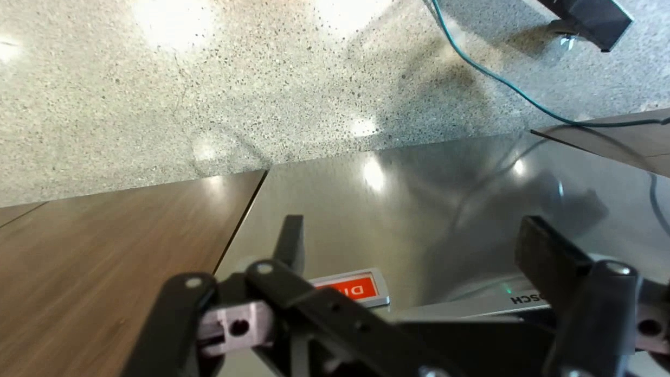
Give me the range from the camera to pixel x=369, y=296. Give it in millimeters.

337 millimeters.

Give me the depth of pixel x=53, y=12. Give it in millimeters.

899 millimeters.

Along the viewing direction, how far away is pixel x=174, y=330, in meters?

0.089 meters.

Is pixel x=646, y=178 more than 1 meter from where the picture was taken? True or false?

False.

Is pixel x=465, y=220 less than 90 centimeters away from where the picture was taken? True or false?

True.

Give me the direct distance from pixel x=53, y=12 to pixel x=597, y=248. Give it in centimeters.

112.1 centimeters.

